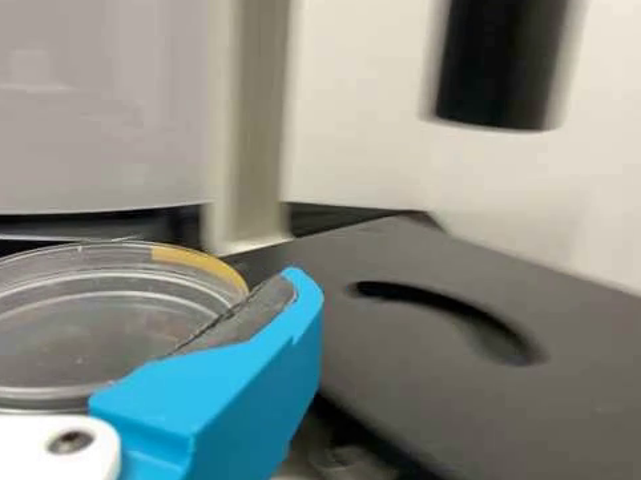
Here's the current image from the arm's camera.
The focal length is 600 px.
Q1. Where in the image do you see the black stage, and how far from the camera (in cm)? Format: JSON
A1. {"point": [454, 427], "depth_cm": 17}

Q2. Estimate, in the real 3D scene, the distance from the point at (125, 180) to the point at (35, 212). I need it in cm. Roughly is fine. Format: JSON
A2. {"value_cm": 6}

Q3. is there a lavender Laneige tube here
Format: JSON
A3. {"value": false}

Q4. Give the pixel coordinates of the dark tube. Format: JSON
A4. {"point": [507, 27]}

